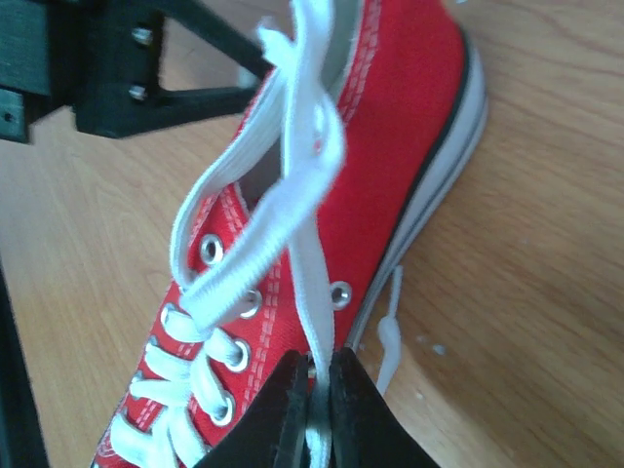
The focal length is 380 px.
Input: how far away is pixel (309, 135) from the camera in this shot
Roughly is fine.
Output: about 0.09 meters
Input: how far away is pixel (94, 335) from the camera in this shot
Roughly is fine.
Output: about 0.24 meters
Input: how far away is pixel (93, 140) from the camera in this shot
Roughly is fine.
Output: about 0.31 meters
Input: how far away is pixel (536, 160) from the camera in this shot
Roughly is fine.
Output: about 0.13 meters
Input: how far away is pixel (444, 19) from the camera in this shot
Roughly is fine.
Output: about 0.11 meters
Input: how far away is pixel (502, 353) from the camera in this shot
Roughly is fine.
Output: about 0.12 meters
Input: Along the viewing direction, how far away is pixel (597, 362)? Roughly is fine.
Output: about 0.10 meters
